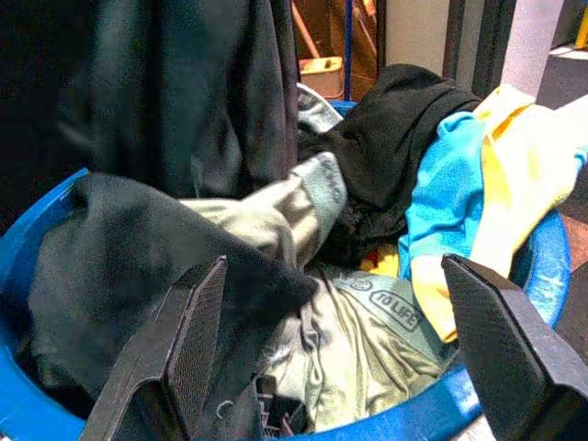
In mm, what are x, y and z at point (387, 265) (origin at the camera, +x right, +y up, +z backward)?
(70, -37, -280)

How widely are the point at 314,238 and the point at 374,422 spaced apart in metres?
0.14

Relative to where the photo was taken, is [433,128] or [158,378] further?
[433,128]

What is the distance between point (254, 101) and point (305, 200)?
7.0 cm

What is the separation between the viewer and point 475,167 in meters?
0.21

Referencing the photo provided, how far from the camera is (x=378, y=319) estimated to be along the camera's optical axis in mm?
236

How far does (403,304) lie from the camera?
240 mm

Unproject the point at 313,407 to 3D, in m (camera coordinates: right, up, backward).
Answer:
(0.010, -0.096, -0.188)

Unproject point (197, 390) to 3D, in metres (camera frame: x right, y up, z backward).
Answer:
(-0.021, -0.039, -0.084)

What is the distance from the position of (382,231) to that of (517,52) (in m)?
0.93

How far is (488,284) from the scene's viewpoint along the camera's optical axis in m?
0.09

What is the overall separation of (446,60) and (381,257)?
0.87 meters

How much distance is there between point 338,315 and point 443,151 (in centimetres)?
12.5

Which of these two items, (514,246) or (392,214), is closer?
(514,246)

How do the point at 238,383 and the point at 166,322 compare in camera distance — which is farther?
the point at 238,383

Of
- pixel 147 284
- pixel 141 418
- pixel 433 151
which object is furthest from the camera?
pixel 433 151

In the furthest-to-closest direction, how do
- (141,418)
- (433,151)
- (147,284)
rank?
(433,151)
(147,284)
(141,418)

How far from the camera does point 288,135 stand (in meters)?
0.25

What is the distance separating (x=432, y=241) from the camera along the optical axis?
21.6 centimetres

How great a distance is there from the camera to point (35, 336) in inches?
7.07

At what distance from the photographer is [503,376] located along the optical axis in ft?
0.26

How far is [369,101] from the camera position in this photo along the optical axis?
11.35 inches

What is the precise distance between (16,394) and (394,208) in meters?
0.23
